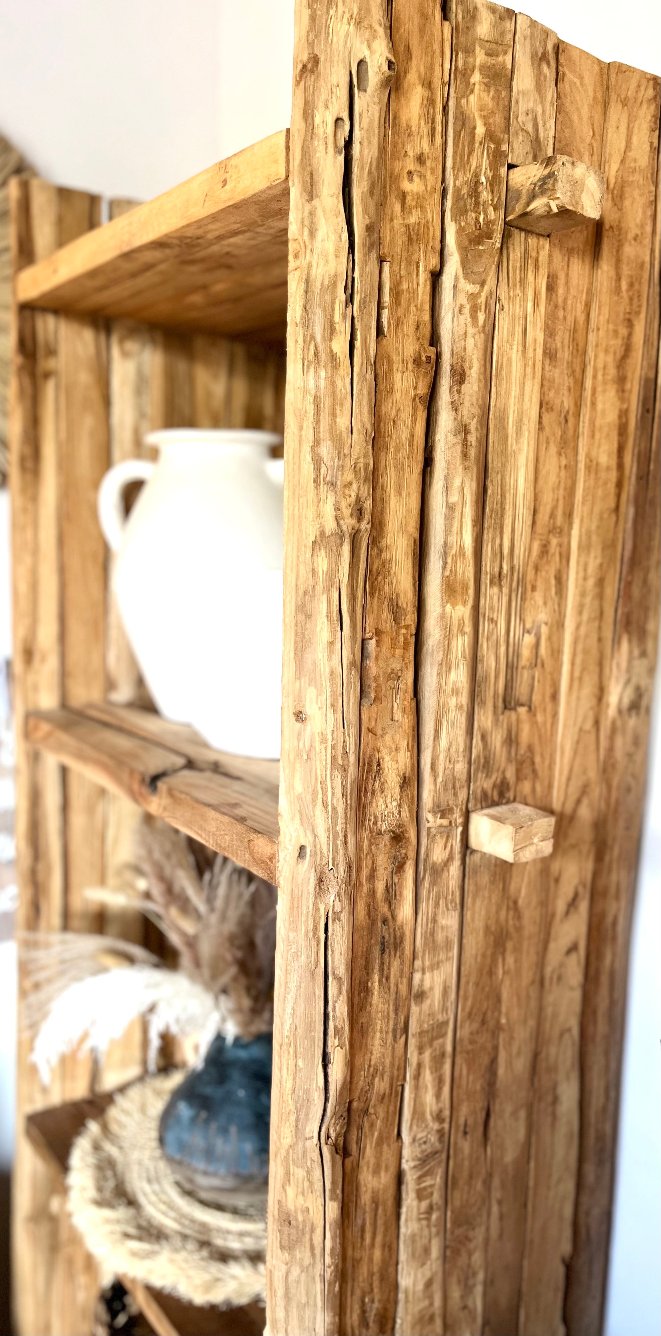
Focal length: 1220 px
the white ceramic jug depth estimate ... 1166 millimetres.
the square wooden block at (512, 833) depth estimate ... 934 millimetres.
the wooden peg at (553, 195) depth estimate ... 879 millimetres.
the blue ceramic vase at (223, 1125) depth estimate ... 1282 millimetres.
